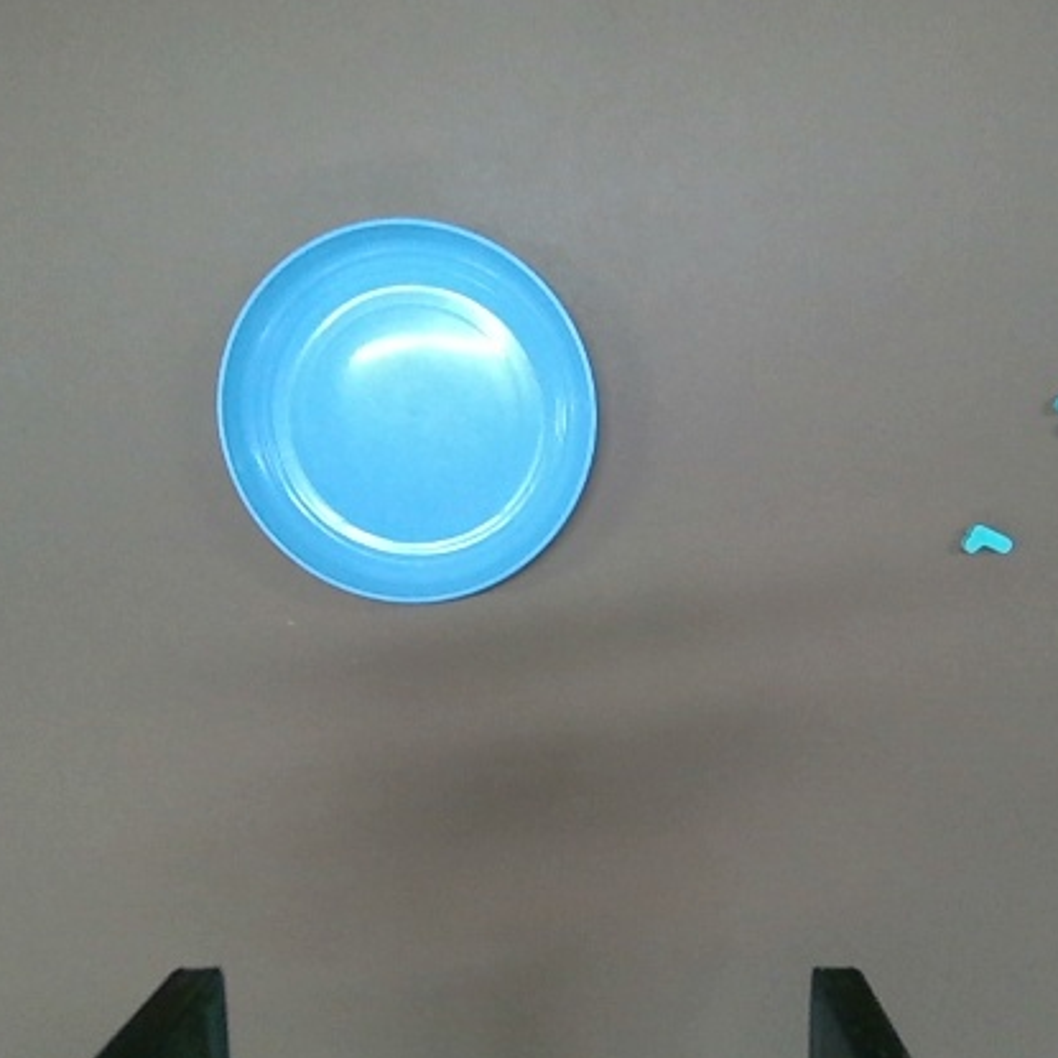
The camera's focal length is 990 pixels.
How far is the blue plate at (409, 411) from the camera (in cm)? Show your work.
Real span ≈ 19.7 cm
Edge pixels: (407, 220), (407, 600)
Span in the image = 600 - 220 = 380 px
Depth = focal length * real span / span in the image = 990 * 19.7 / 380 = 51.3 cm
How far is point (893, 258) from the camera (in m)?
0.529
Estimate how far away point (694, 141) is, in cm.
51.3
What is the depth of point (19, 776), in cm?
57.6
